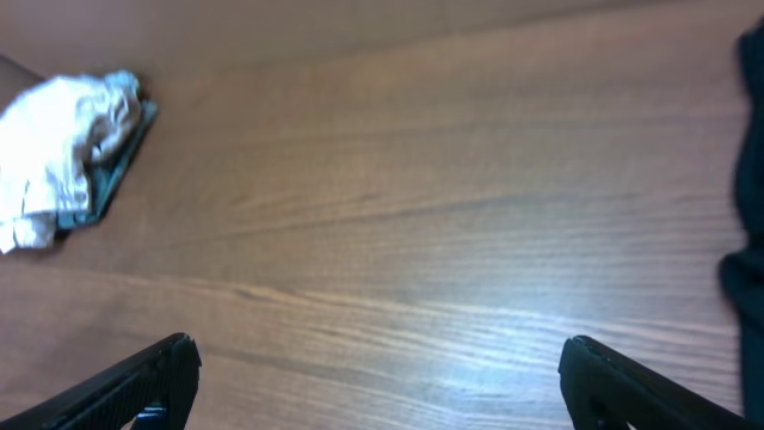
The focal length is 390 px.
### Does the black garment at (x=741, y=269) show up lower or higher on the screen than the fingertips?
Higher

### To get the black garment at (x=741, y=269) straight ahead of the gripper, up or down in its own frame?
Down

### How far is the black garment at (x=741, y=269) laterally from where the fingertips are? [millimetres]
Right by 278 millimetres

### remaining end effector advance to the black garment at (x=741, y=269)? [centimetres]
Roughly 18.0 centimetres

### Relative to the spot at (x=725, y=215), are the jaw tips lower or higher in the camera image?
Lower

